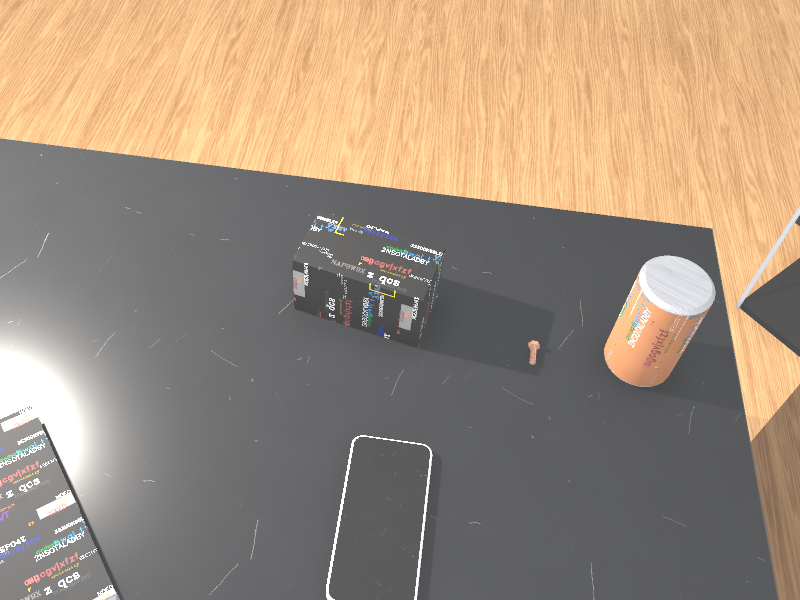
What distance separates the can at [658, 320] from the camera? (Unit: centimetres) Leave out the unit. 71.1
How far is the spot at [443, 181] from where the picture was taken? (Unit: centimetres) Leave out the unit. 205.3
Is it the box at [367, 278] or the spot at [403, 222] that's closer to the camera? box at [367, 278]
Depth to the spot at [283, 468], please. (Unit: centimetres) Leave out the unit. 71.2
Which has the larger depth value, the spot at [648, 363] or the spot at [73, 563]? spot at [648, 363]
What is the Euclidean distance between the can at [658, 320] and the spot at [283, 468]? (Unit: centimetres) Leave out the unit. 34.5
